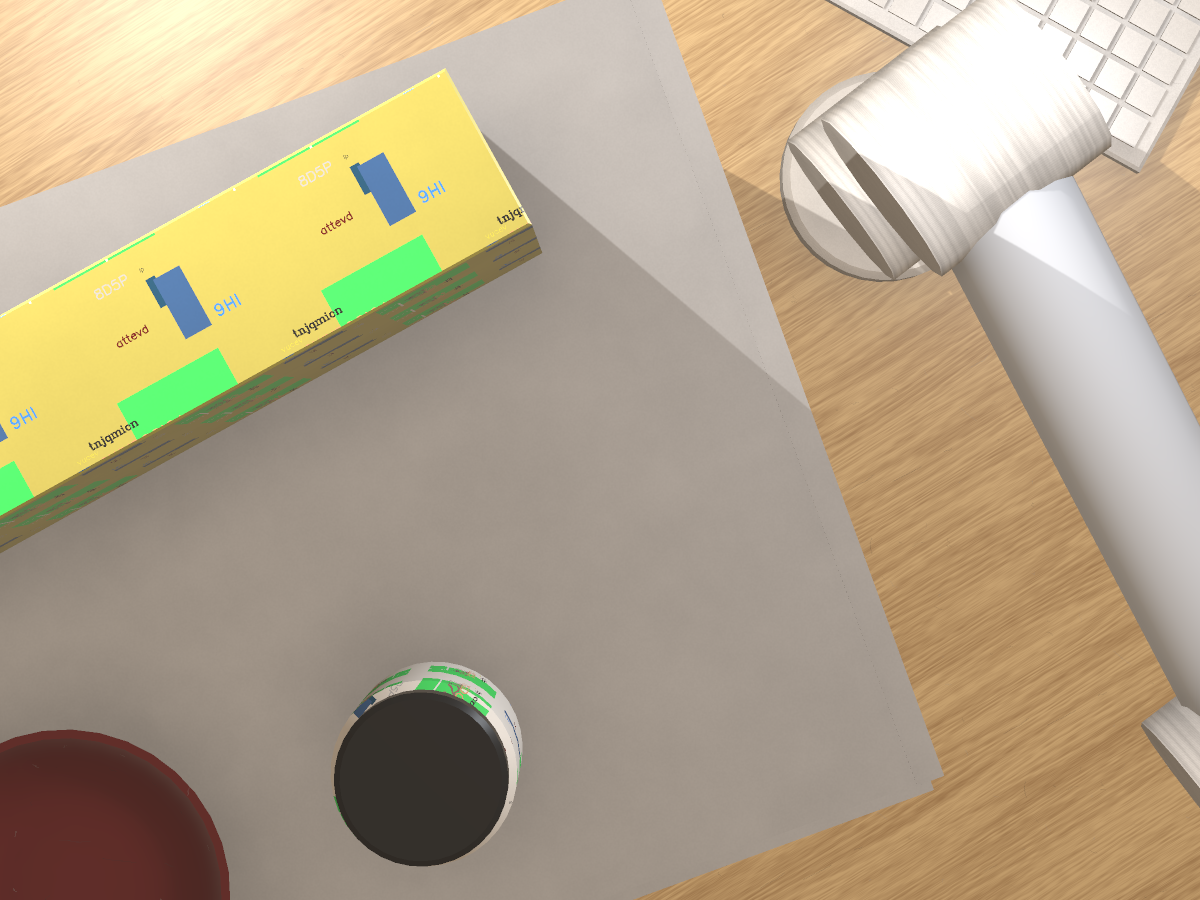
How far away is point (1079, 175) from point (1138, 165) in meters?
0.033

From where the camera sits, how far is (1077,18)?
1.813 metres

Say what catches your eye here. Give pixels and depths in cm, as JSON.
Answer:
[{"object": "jar", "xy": [427, 764], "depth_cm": 109.9}]

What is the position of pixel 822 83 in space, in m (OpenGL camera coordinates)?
(0.119, 0.196, -1.830)

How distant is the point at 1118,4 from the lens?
181.3 cm

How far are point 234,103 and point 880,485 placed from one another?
40.1 centimetres

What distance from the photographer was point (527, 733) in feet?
3.954

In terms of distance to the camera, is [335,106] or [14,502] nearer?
[14,502]

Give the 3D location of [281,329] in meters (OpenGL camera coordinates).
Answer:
(-0.094, 0.035, -1.009)

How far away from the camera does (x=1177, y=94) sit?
181.7 centimetres

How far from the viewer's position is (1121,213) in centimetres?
183.1

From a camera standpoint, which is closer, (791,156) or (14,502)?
(14,502)

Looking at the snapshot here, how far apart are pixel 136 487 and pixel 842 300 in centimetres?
69.9

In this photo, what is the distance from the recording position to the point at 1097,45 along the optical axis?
1.815m

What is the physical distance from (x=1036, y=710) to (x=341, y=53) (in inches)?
20.14

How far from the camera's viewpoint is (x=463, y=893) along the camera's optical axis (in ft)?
3.956

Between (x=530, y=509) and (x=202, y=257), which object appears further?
(x=530, y=509)

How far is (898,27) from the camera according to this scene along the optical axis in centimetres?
181.6
